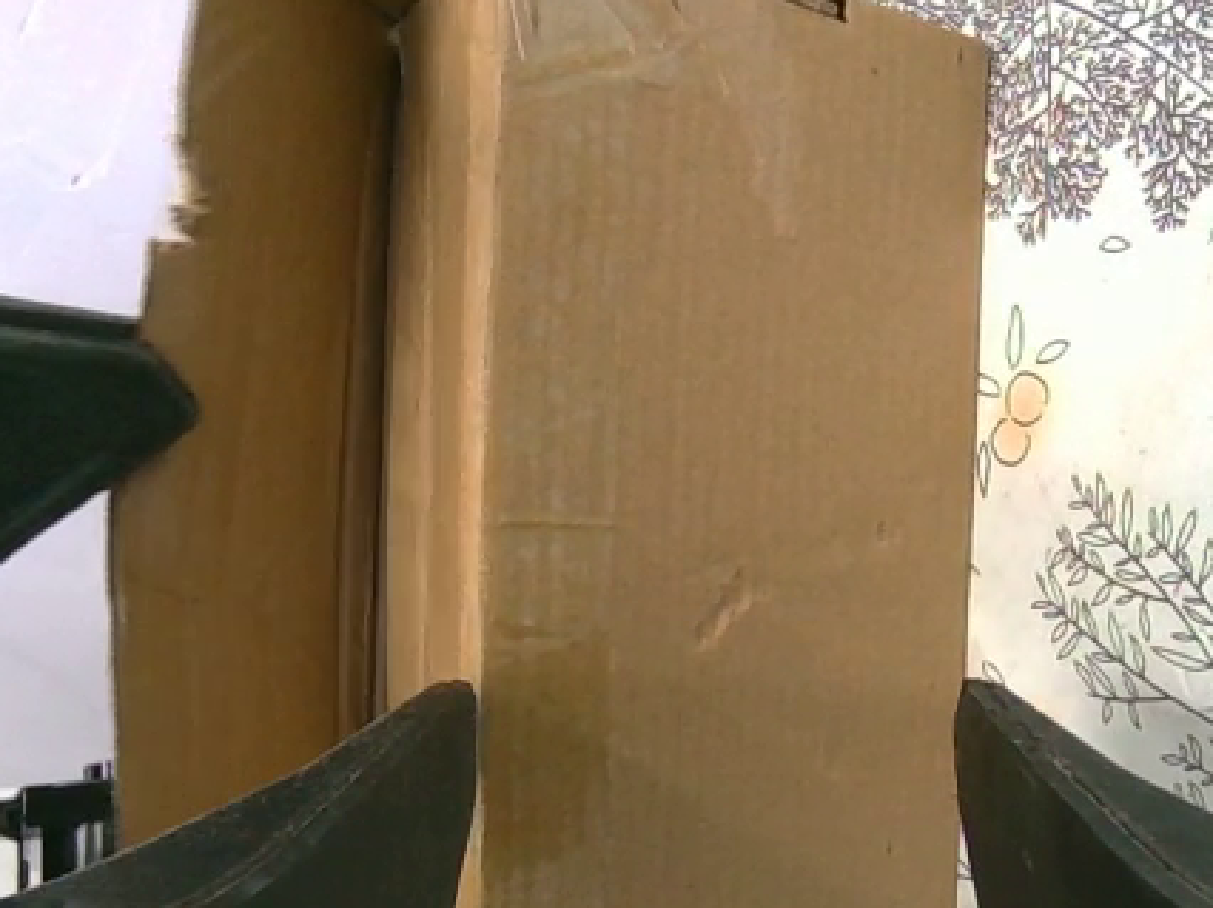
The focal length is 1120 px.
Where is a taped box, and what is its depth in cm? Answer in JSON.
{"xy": [562, 303], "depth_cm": 15.5}
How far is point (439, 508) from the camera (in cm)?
16.3
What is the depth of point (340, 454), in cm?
18.2
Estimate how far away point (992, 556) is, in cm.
19.6
